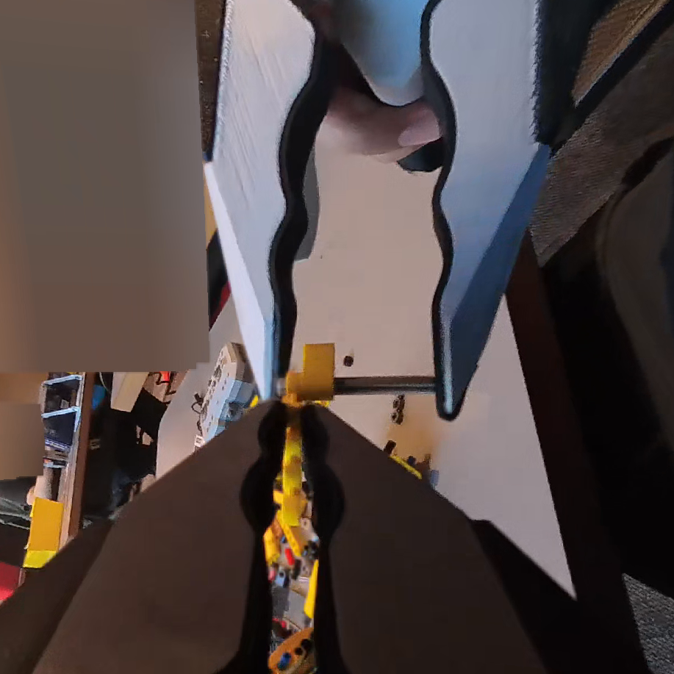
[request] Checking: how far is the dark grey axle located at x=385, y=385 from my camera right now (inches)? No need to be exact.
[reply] 6 in.
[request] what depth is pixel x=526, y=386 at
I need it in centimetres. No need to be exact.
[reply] 28 cm.
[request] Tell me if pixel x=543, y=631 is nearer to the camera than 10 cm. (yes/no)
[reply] Yes.
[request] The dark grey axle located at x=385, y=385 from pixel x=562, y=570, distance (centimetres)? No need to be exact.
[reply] 14 cm.
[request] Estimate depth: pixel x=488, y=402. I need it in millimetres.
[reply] 297 mm.
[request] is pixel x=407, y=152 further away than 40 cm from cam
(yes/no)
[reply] No.
